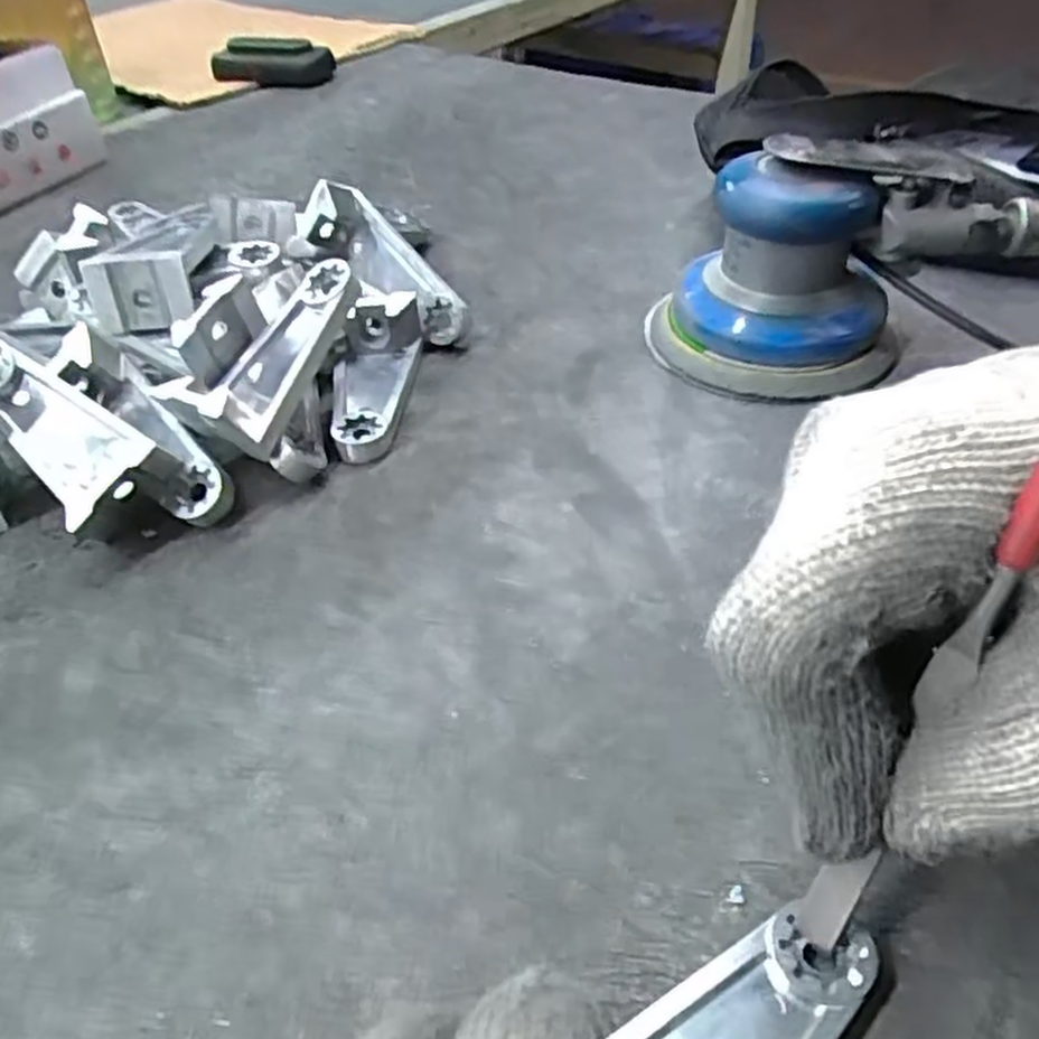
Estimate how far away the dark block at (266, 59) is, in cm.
78.3
